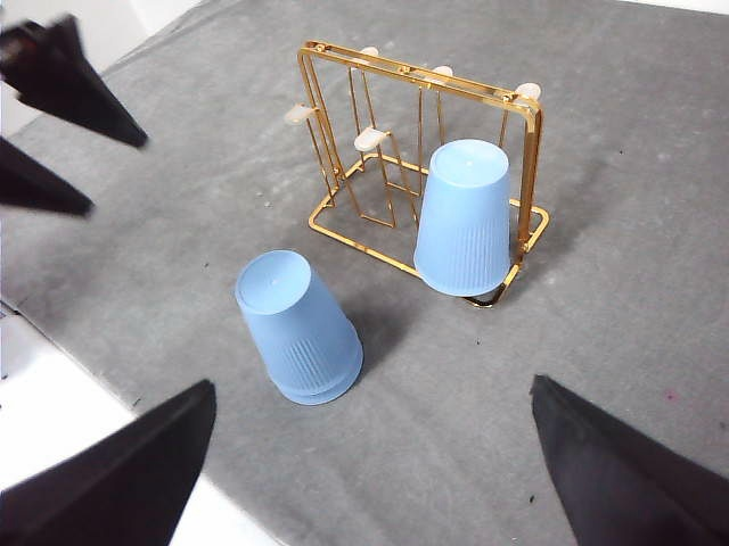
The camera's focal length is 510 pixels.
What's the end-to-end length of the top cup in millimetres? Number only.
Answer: 127
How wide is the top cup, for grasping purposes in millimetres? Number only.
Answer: 68
